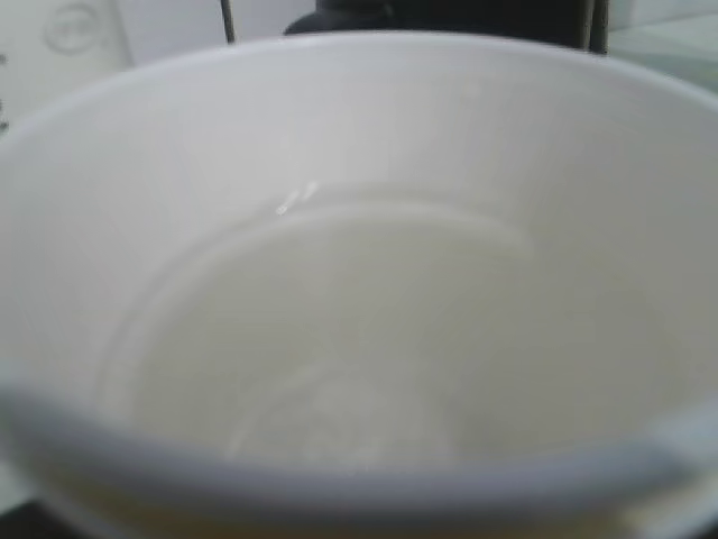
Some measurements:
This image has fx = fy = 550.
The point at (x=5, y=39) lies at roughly 8.6 centimetres from the camera.
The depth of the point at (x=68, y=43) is 9.2 centimetres.
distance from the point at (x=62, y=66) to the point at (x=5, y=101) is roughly 1.1 centimetres
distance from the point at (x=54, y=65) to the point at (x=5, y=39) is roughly 0.8 centimetres
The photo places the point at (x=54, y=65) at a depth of 9.2 centimetres.
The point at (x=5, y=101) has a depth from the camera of 8.9 centimetres.
